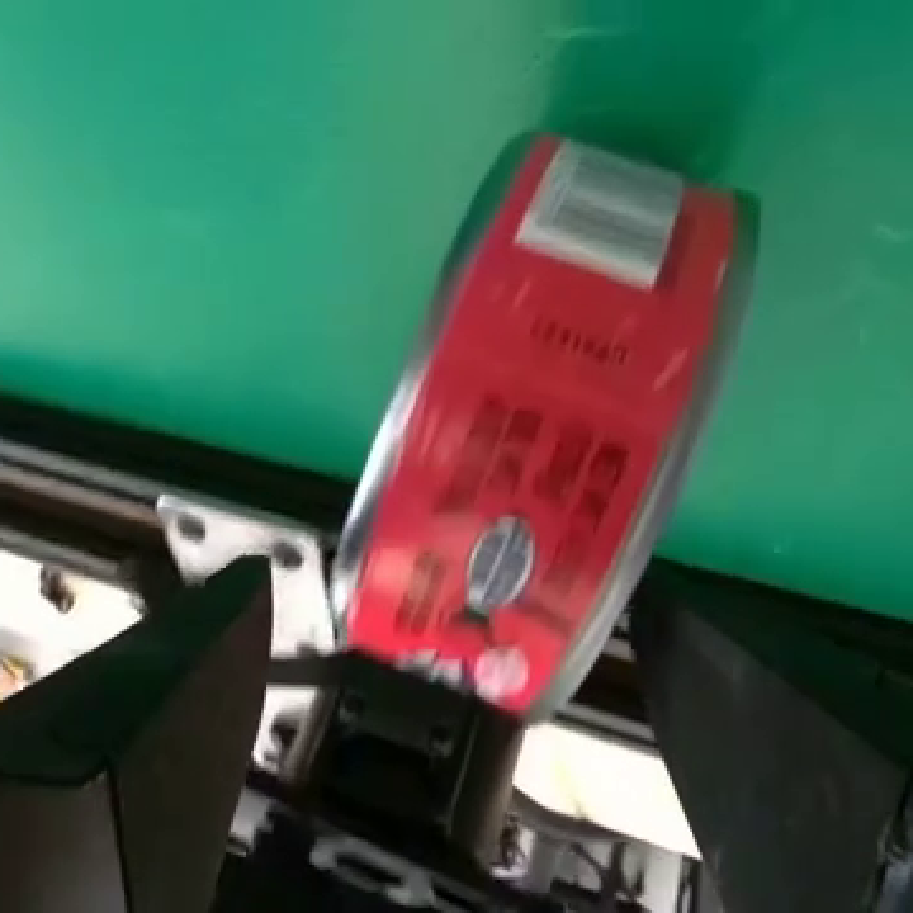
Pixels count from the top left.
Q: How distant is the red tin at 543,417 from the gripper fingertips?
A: Roughly 32 mm
